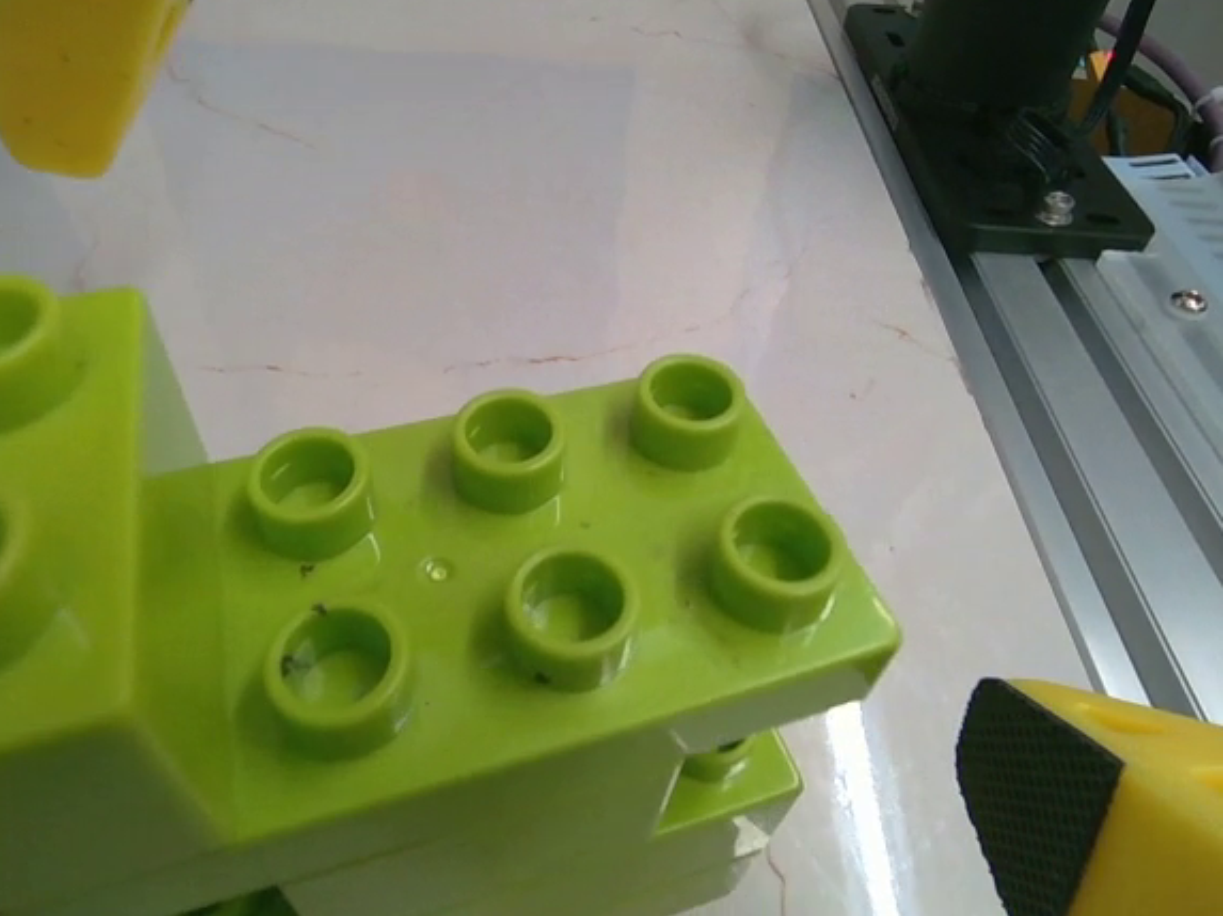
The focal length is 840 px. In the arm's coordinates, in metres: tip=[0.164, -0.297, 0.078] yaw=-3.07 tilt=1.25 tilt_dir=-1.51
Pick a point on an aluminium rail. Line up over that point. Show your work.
Aluminium rail: pixel (1096, 455)
Where the gripper would land: (555, 723)
Error right in the picture ≈ 0.148 m
Error up in the picture ≈ 0.109 m
Picture right, in the arm's axes = (cos(yaw), sin(yaw)) = (cos(-3.07), sin(-3.07)) = (-0.997, -0.072)
Picture up, in the arm's axes = (-sin(yaw), cos(yaw)) = (0.072, -0.997)
Move = error right · picture right + error up · picture up = 0.148 · (-0.997, -0.072) + 0.109 · (0.072, -0.997) = (-0.140, -0.119) m
New position = tip + move = (0.164, -0.297) + (-0.140, -0.119) = (0.024, -0.416) m
Length of the move = √((-0.140)² + (-0.119)²) = 0.184 m
Lined up before the move (within 0.02 m)? 0.184 ≥ 0.02, so no
